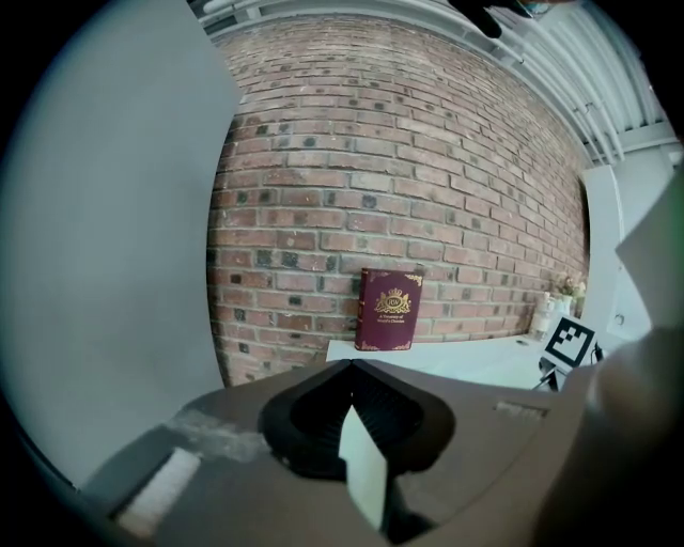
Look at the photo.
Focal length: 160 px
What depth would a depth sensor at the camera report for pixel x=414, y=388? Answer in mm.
62
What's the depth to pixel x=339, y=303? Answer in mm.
441
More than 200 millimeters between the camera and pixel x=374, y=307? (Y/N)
Y.
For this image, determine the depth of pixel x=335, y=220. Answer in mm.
413
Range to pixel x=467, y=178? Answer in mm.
403
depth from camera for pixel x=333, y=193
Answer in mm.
403
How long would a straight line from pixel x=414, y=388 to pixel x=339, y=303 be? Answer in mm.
383
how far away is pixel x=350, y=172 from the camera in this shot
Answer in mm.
397
